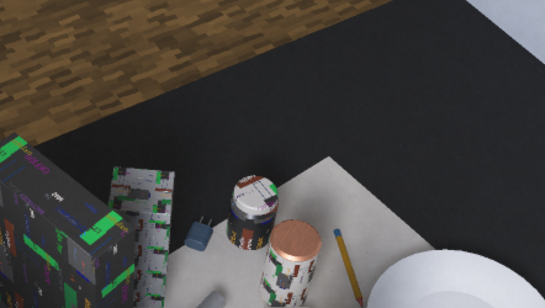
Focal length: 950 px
Q1. Tell me the distance from the viewpoint to the box seen at (x=152, y=224). Round it.
A1. 1.1 metres

Q2. Which is at less depth: the charger seen at (x=199, y=235) or the surface at (x=459, y=26)?
A2. the charger seen at (x=199, y=235)

Q3. Find the distance between the can seen at (x=290, y=264) and the camera. Round it.
A3. 1.2 metres

Q4. Pick the farther one: the surface at (x=46, y=171) or the surface at (x=313, y=202).
A4. the surface at (x=313, y=202)

Q5. what is distance of the surface at (x=265, y=266) to the camera
Round it.
A5. 1.2 metres

Q6. I need to know if the surface at (x=189, y=259) is closer than 2.9 metres to the camera. True or false?
A6. true

Q7. How far does the camera sit from the surface at (x=236, y=191)? Round it.
A7. 1.3 metres

